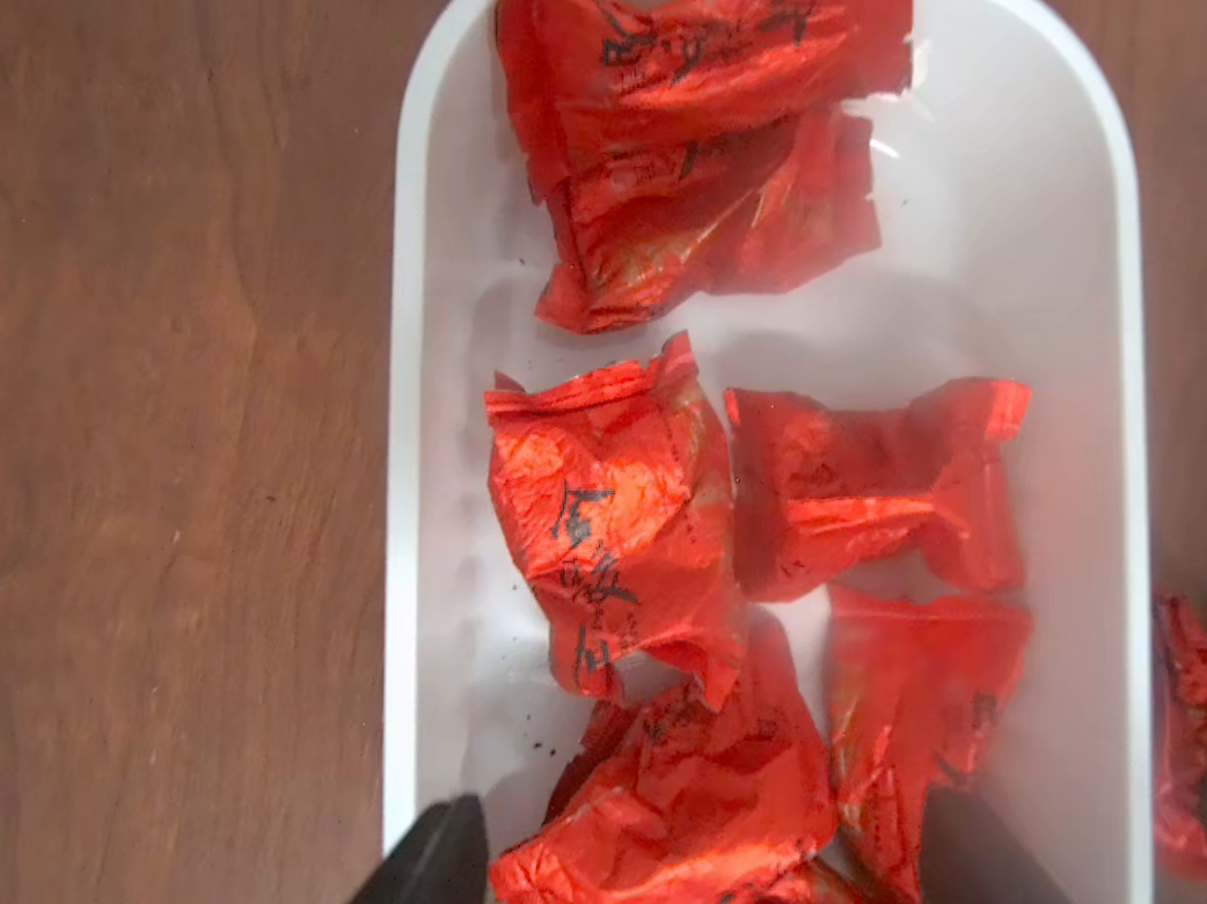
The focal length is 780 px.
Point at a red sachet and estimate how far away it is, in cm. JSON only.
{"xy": [606, 473], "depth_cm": 18.3}
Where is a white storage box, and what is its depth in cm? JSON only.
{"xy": [1000, 286], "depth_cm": 23.3}
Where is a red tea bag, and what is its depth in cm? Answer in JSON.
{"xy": [923, 662], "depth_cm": 20.2}
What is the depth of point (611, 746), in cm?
20.1
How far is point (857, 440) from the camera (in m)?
0.214
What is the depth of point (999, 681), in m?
0.197
